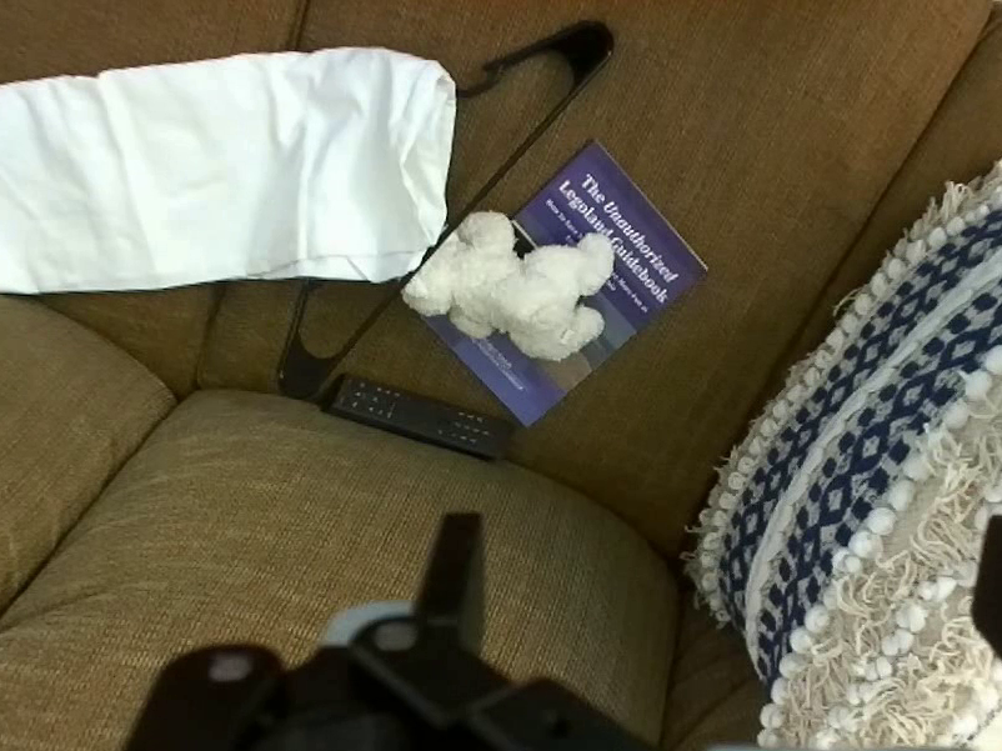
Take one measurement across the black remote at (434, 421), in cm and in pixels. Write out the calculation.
Physical span ≈ 17.9 cm
Edges: (334, 393), (506, 442)
Apparent span = √((506 − 334)² + (442 − 393)²) = 179 px
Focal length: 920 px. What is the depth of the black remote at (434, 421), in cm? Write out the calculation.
Depth = focal length × physical span / apparent span = 920 × 17.9 / 179 = 92.0 cm
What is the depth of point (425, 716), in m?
0.099
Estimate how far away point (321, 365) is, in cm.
92.4
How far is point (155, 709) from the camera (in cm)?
10.0
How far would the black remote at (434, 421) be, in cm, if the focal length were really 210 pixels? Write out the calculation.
Depth = focal length × physical span / apparent span = 210 × 17.9 / 179 = 21.0 cm
